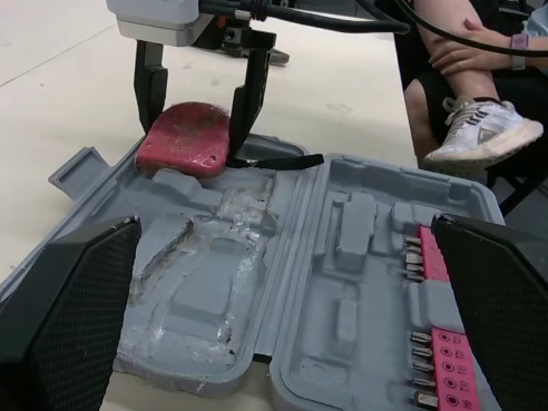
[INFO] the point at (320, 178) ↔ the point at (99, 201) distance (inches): 5.6
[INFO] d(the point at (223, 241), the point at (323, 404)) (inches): 4.4
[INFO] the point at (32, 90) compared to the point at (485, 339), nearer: point at (485, 339)
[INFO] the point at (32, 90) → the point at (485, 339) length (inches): 17.2
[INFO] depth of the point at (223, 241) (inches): 10.0
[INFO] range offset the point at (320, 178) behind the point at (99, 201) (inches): 1.6
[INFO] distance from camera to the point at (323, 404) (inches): 6.7
